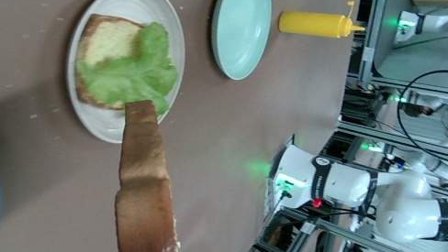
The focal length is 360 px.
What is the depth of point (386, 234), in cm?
88.6
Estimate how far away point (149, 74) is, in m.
0.450
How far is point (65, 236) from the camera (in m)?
0.469
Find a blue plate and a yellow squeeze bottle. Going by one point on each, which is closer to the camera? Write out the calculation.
Blue plate: pixel (242, 16), depth ≈ 67.6 cm
Yellow squeeze bottle: pixel (293, 22), depth ≈ 81.5 cm
Comparison: 67.6 < 81.5
Answer: blue plate
